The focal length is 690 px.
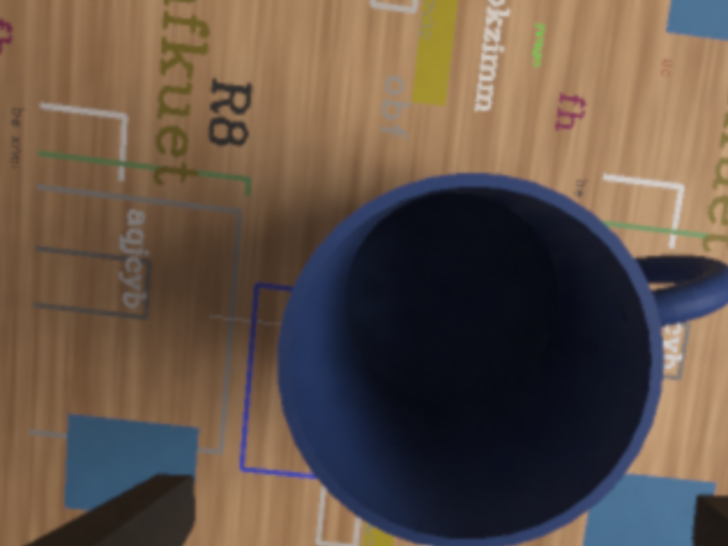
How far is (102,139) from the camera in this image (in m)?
0.273

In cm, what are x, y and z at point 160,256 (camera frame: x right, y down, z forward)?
(-7.7, -0.6, 27.6)

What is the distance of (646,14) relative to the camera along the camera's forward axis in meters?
0.250

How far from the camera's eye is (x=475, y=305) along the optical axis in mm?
263

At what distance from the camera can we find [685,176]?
0.835 ft

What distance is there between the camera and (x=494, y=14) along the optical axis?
0.255 metres

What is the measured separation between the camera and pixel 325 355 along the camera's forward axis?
209 mm

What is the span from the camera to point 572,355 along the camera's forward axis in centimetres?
22.5

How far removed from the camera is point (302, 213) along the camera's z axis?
10.60 inches
